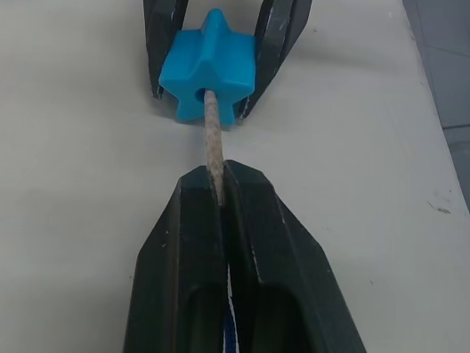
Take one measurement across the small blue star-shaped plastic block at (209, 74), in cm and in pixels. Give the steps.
Physical size ≈ 3.8 cm
Endpoints: (188, 121), (230, 30)
Size in pixels = sqrt((230 - 188)^2 + (121 - 30)^2) = 100 px
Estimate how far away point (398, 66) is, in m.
0.172
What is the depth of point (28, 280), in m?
0.101
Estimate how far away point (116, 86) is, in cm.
14.7
